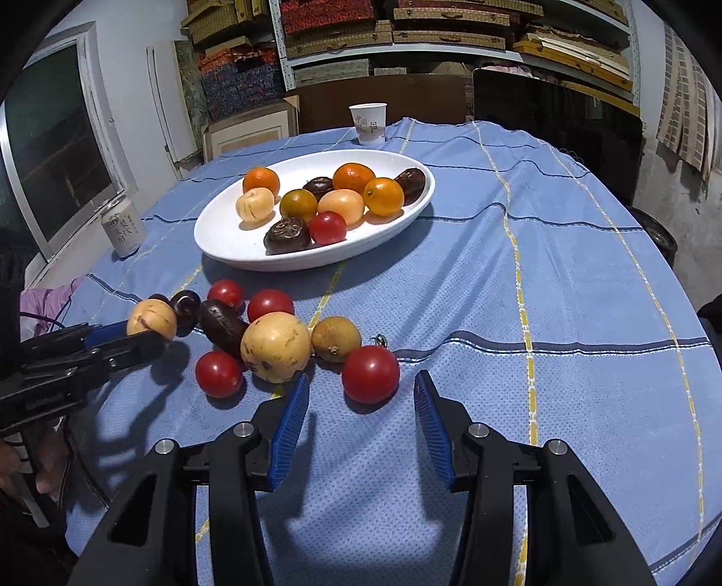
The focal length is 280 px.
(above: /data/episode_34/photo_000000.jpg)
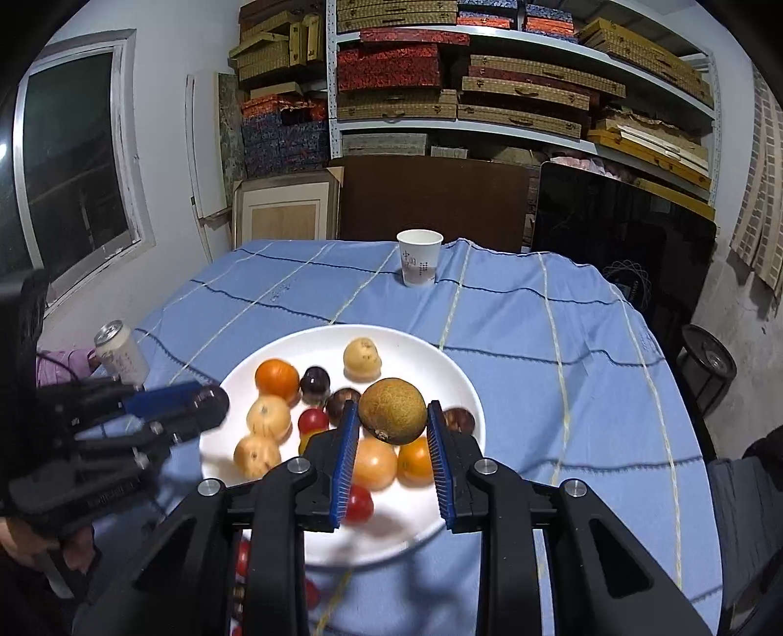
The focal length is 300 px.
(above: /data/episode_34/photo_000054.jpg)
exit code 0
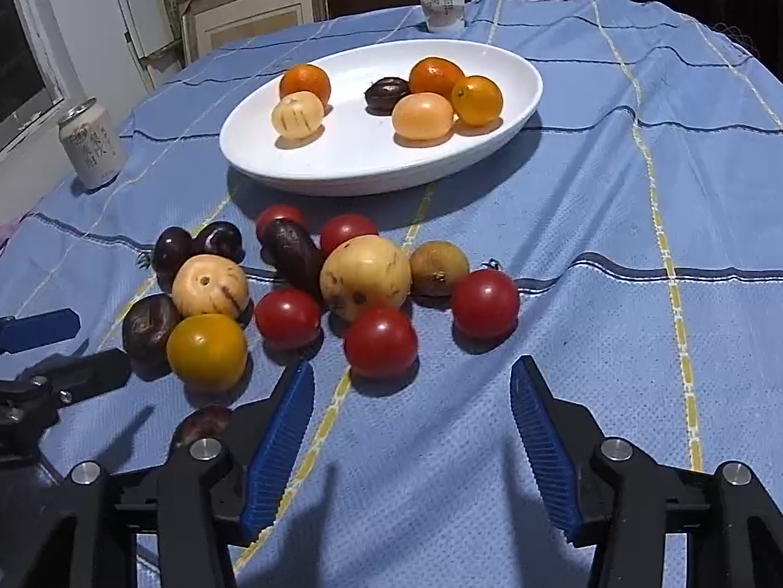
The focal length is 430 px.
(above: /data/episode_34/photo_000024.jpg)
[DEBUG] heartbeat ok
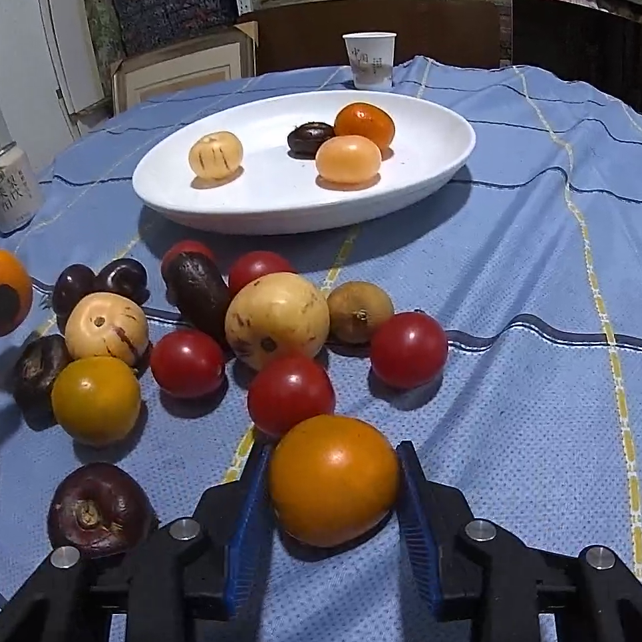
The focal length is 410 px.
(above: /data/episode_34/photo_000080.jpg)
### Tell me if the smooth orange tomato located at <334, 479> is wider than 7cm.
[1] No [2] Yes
[1]

